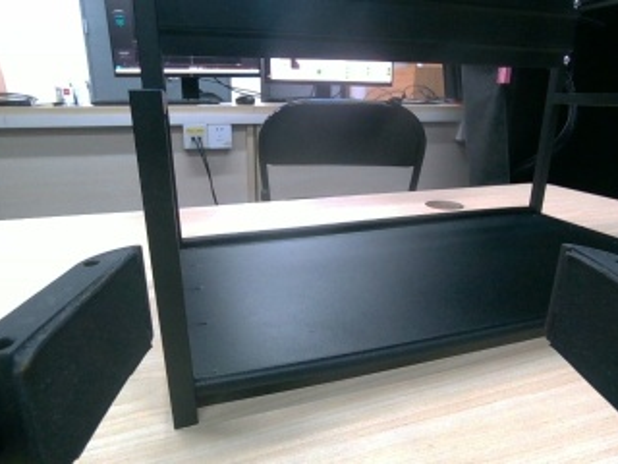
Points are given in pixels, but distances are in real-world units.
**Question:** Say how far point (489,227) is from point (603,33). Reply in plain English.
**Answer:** Point (489,227) and point (603,33) sit about 1298 mm from each other.

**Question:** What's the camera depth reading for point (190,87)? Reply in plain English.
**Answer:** In this image, the depth of point (190,87) is roughly 1892 mm.

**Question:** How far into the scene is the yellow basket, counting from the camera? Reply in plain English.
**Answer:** I can't find the yellow basket in this picture.

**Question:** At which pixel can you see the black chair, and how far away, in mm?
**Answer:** (342,145), 1079 mm

